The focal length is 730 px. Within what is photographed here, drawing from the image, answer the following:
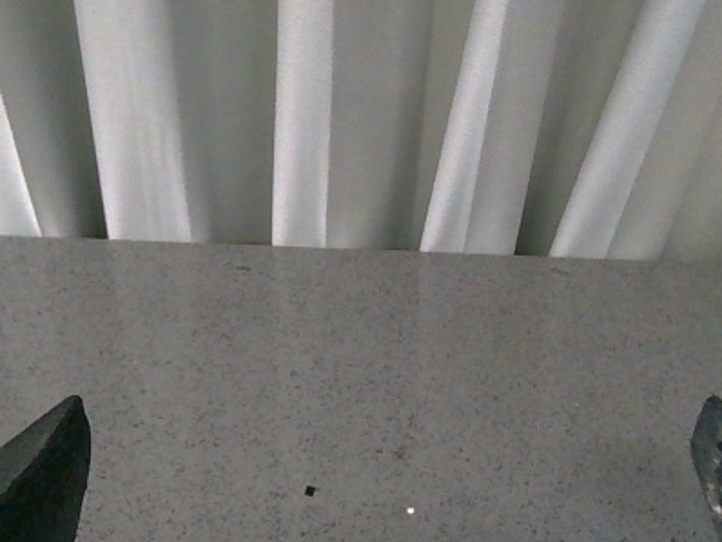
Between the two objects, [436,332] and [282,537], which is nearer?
[282,537]

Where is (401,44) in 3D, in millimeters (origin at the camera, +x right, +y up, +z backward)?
(33, 185, -594)

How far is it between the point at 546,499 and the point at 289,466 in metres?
0.15

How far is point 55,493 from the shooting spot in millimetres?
85

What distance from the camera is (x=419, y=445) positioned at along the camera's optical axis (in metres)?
0.46

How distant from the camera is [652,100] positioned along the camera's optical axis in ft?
1.91

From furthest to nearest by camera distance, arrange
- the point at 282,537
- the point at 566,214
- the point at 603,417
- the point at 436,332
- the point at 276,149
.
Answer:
the point at 566,214
the point at 276,149
the point at 436,332
the point at 603,417
the point at 282,537

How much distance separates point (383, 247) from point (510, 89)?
0.20 metres

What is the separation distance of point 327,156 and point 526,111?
0.551 feet

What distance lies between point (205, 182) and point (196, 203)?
0.02 m

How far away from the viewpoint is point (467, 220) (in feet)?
2.17

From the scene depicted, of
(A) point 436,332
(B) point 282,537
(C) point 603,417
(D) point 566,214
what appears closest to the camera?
(B) point 282,537

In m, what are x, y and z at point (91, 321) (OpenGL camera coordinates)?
(-0.210, -0.040, -0.553)

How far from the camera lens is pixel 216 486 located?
0.42 m

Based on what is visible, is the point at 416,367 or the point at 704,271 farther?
the point at 704,271

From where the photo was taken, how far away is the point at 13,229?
652mm

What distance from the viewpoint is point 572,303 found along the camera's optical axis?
61.5 cm

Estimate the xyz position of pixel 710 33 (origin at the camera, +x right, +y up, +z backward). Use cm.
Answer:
(26.6, 18.2, -56.6)

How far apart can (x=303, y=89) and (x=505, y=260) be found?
9.56 inches

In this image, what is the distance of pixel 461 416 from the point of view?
48.9 centimetres

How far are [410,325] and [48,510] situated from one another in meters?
0.50

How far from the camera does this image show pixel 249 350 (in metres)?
0.53

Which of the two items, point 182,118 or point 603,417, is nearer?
point 603,417
